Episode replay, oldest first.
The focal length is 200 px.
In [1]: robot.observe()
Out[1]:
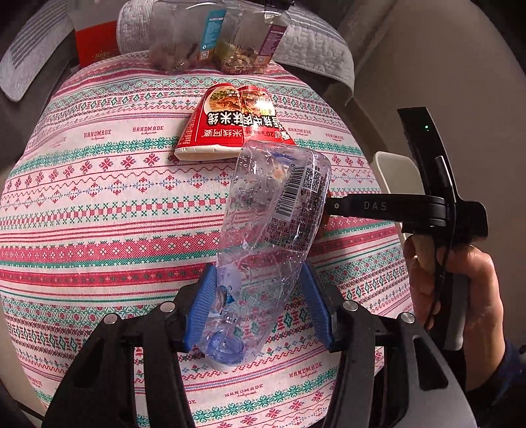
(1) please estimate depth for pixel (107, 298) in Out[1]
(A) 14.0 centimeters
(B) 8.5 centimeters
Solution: (A) 14.0 centimeters
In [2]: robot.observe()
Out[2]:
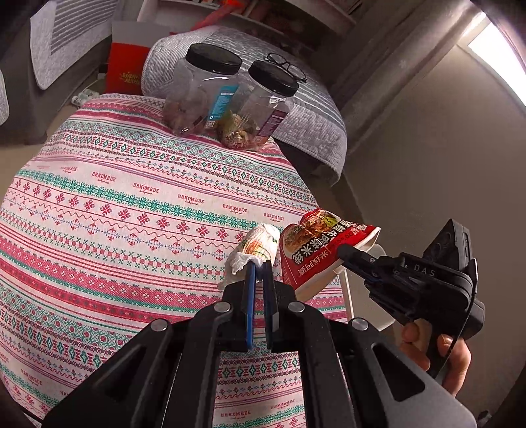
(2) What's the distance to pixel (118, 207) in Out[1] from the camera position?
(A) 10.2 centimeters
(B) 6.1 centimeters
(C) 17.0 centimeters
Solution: (C) 17.0 centimeters
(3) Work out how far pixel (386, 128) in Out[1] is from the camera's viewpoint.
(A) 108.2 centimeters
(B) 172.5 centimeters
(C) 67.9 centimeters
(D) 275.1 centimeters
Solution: (C) 67.9 centimeters
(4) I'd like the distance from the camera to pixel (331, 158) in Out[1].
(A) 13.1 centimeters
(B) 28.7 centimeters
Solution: (B) 28.7 centimeters
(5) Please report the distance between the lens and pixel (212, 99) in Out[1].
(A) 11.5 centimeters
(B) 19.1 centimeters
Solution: (B) 19.1 centimeters
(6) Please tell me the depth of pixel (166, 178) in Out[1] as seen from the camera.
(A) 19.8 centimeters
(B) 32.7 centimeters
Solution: (A) 19.8 centimeters
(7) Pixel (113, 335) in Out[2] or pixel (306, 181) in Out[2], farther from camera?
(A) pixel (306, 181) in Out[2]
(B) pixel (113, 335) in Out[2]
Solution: (A) pixel (306, 181) in Out[2]
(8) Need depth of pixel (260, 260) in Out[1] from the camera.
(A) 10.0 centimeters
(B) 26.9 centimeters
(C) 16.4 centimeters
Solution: (A) 10.0 centimeters
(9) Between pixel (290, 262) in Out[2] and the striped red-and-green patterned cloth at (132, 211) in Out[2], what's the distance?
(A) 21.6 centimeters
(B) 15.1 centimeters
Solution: (A) 21.6 centimeters
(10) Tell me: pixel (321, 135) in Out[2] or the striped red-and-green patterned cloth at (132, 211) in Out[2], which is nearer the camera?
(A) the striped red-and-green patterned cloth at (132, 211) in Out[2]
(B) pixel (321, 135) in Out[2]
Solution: (A) the striped red-and-green patterned cloth at (132, 211) in Out[2]
